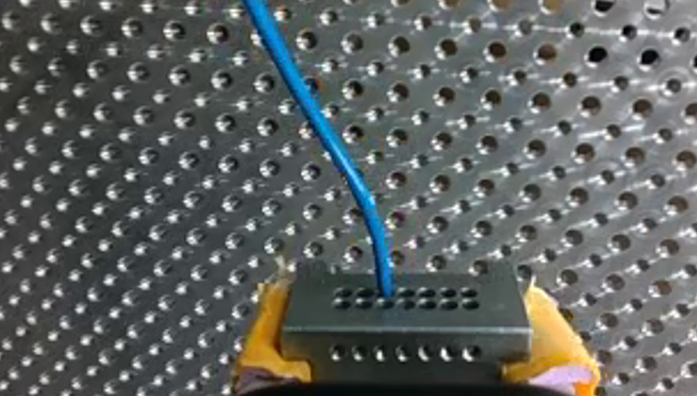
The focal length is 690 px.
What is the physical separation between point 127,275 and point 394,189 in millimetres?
152

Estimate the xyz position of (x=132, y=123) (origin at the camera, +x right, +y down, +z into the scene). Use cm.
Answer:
(-10.1, -3.5, 33.5)

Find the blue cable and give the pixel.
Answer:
(302,100)

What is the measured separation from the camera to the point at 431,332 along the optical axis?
0.11 metres

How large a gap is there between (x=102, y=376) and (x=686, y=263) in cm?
31.2

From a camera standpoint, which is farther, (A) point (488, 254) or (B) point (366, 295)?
(A) point (488, 254)

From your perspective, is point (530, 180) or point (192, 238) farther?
point (192, 238)

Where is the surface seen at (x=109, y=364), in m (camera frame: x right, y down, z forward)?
(-0.132, 0.093, 0.395)

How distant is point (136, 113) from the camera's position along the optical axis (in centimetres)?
33.3

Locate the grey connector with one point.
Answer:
(408, 311)

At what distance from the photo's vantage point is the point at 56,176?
35.6cm

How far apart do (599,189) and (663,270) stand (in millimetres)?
48

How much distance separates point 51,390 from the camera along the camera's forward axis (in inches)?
16.24

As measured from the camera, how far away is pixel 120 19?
317 mm

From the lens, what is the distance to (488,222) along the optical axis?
1.015 ft

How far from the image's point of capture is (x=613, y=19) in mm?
266

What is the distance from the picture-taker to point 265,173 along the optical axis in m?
0.33

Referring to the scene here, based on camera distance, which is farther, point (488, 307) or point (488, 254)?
point (488, 254)

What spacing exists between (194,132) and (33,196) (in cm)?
9.9
